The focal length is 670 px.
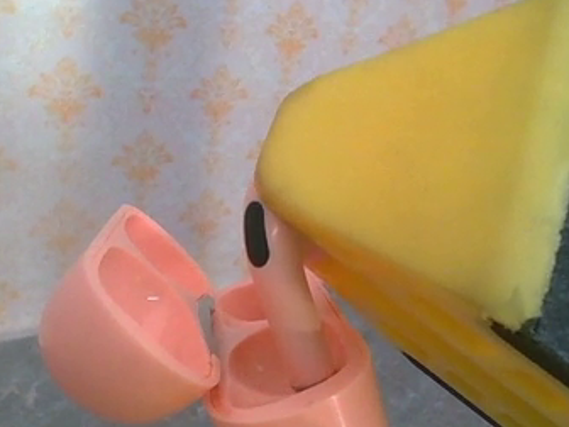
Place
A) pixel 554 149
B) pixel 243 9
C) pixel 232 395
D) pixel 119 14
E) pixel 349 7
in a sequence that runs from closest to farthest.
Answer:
pixel 554 149 < pixel 232 395 < pixel 119 14 < pixel 243 9 < pixel 349 7

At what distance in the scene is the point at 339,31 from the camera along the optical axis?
2.287 ft

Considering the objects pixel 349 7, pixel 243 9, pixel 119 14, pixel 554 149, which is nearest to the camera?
pixel 554 149

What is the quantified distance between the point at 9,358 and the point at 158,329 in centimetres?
56.9

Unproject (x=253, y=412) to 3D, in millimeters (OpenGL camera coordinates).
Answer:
(-4, -23, -74)

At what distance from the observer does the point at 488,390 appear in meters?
0.092

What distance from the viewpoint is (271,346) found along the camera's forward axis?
0.287ft

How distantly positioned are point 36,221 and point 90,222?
0.049 m

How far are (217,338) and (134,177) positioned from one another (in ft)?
1.844

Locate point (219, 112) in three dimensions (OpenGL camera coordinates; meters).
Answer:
(-0.062, 0.096, -0.656)

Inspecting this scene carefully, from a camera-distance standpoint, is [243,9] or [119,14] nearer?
[119,14]

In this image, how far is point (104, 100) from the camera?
589 millimetres

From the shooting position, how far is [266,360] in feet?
0.282

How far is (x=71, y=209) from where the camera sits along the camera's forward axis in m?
0.609

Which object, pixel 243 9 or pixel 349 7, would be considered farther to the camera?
pixel 349 7

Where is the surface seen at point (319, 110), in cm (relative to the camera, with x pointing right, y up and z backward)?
(0.4, 1.1, -7.5)

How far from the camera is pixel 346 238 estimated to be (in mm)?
68

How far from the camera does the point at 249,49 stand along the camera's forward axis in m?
0.647

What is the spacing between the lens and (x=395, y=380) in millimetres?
644

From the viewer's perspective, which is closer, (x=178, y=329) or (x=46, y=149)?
(x=178, y=329)

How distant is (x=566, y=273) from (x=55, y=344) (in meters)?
0.053

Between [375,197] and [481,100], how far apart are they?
0.014 meters
